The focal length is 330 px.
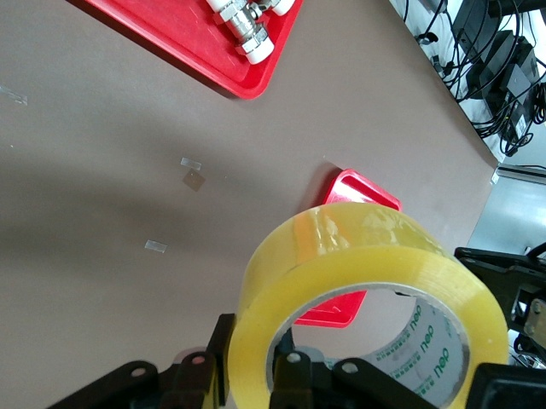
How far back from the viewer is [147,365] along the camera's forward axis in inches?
4.49

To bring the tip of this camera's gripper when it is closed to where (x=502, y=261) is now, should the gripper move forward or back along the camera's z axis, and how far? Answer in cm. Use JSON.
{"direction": "forward", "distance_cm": 14.3}

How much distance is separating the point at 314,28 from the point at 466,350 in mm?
548

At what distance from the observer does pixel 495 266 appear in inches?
11.93

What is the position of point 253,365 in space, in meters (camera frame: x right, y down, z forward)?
(-0.008, 0.061, 0.127)

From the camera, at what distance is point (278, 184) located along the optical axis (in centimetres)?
59.8

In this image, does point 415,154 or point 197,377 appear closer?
point 197,377

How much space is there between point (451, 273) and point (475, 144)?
1097 mm

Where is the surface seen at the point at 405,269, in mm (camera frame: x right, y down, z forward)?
(45, 22, 115)

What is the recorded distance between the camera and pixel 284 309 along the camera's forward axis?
0.12 metres

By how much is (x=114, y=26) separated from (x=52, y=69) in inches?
3.36

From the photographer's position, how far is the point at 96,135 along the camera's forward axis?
0.40 m

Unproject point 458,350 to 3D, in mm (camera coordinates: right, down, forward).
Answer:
(74, 58, 132)

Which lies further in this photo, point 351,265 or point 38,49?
point 38,49

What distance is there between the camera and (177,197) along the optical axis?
1.607 ft

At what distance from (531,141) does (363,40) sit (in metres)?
0.83

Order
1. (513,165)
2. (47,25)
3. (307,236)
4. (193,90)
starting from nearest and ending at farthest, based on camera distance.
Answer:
(307,236) < (47,25) < (193,90) < (513,165)

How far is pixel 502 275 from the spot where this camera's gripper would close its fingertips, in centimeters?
24.2

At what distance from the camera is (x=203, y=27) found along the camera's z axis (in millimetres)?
436

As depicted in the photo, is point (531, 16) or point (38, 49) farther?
point (531, 16)

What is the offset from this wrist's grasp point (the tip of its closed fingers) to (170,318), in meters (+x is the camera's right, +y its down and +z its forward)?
(-0.163, 0.119, 0.378)

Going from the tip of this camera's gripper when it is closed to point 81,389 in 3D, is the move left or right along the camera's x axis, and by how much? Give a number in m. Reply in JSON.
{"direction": "left", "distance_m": 0.050}

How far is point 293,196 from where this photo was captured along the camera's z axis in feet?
2.06

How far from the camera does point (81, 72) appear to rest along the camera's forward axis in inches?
14.75

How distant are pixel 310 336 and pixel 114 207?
0.53 metres

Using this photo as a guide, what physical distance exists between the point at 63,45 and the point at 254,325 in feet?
1.29

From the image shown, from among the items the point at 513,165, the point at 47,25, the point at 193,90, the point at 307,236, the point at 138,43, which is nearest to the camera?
the point at 307,236
